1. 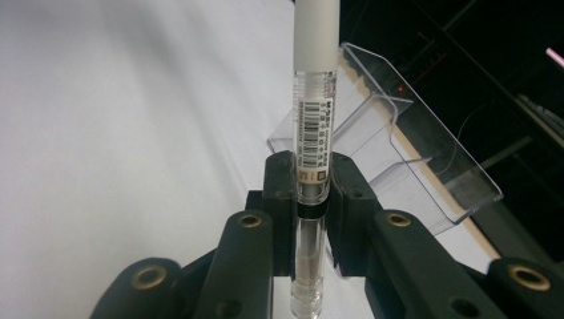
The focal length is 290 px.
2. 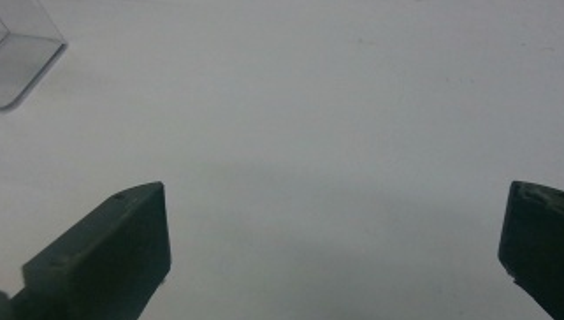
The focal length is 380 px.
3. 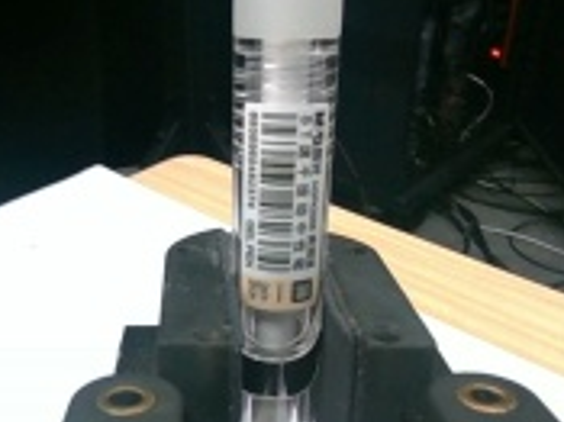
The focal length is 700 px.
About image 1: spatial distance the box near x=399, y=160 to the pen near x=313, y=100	4.3 inches
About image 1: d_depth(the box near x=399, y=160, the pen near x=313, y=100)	3.5 inches
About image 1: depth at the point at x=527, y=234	60.5 inches
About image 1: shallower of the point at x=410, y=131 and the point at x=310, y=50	the point at x=310, y=50
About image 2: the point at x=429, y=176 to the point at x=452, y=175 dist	0.4 inches
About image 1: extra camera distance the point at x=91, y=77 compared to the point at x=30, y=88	1.1 inches
